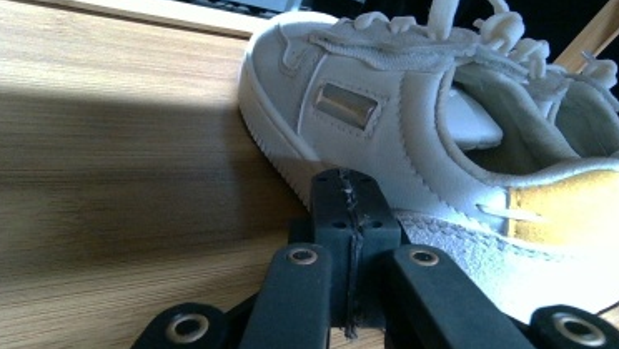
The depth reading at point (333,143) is 9.9 cm.
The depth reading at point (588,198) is 9.2 cm.
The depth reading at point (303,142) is 10.7 cm.
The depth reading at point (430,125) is 9.3 cm.
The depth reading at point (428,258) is 6.9 cm.
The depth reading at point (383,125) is 8.8 cm.
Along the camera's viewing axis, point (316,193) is 8.7 cm out.
